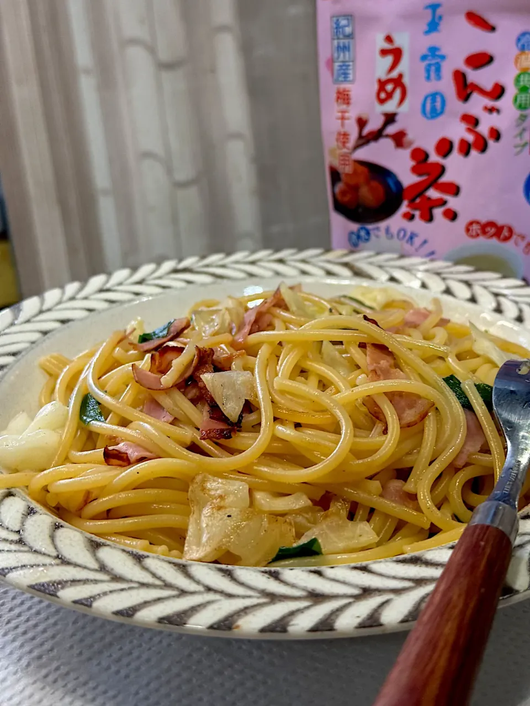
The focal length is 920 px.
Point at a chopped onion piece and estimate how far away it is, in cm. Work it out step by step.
Location: (231, 524)
Endpoints: (189, 499), (289, 546)
Size in pixels = sqrt((289 - 189)^2 + (546 - 499)^2) = 110 px
Actual size ≈ 3.5 cm
Depth = focal length * actual size / size in pixels = 920 * 3.5 / 110 = 29.3 cm
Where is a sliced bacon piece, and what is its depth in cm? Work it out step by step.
Location: (398, 400)
Endpoints: (366, 344), (414, 424)
Size in pixels = sqrt((414 - 366)^2 + (424 - 344)^2) = 93 px
Actual size ≈ 3.4 cm
Depth = focal length * actual size / size in pixels = 920 * 3.4 / 93 = 33.6 cm
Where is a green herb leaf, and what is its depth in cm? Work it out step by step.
Location: (299, 551)
Endpoints: (270, 559), (320, 546)
Size in pixels = sqrt((320 - 270)^2 + (559 - 546)^2) = 52 px
Actual size ≈ 1.6 cm
Depth = focal length * actual size / size in pixels = 920 * 1.6 / 52 = 28.3 cm
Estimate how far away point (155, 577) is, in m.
0.263
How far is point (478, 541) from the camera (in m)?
0.238
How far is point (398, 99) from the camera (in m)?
0.472
